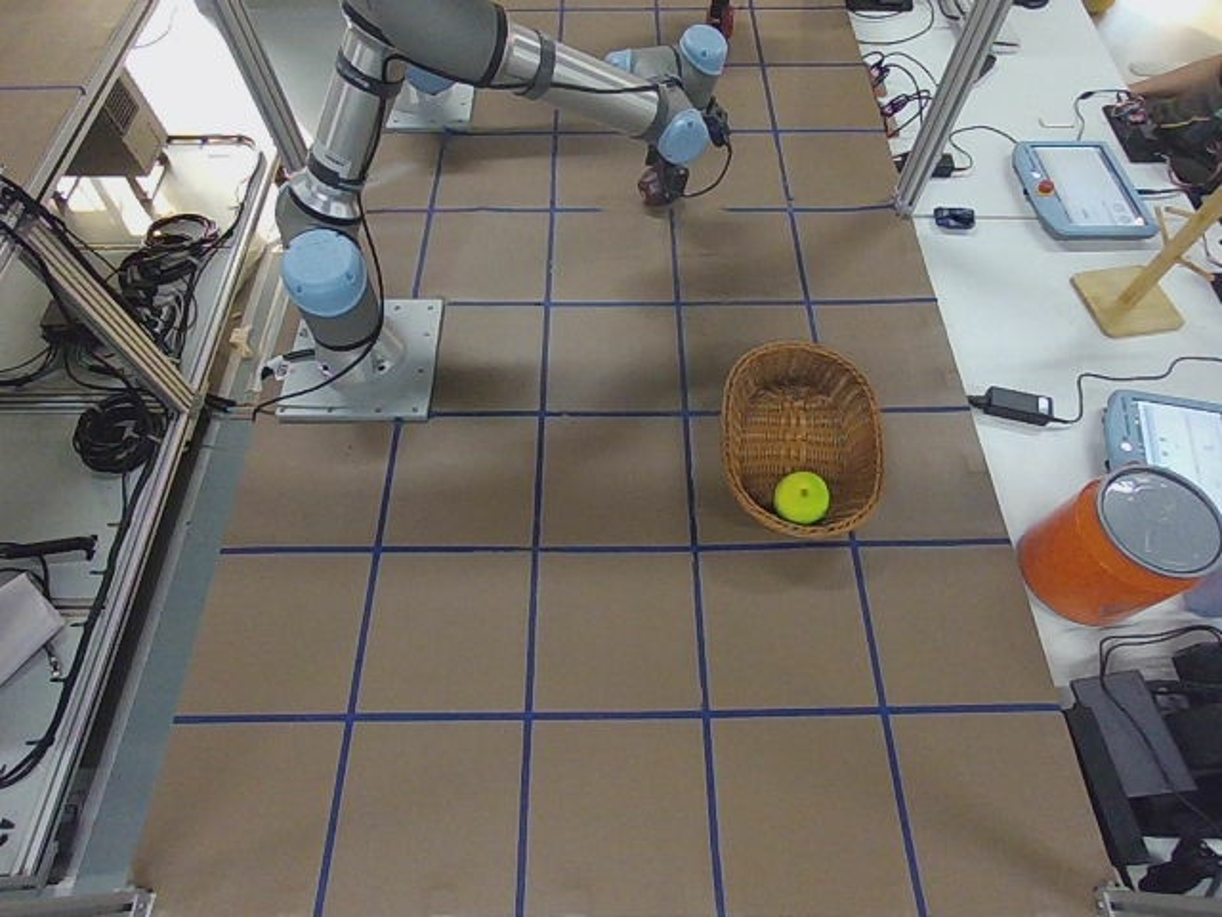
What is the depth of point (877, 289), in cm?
131.1
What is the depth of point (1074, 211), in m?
1.48
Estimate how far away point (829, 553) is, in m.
1.06
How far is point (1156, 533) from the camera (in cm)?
93.0
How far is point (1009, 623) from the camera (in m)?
1.00
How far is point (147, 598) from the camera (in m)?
1.85
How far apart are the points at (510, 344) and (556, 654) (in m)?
0.55
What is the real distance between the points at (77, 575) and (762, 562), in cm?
169.3
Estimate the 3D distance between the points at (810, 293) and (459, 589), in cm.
82.0
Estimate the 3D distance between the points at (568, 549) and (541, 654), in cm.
16.0
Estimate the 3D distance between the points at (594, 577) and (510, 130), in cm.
104.4
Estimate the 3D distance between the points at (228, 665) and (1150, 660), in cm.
133.9
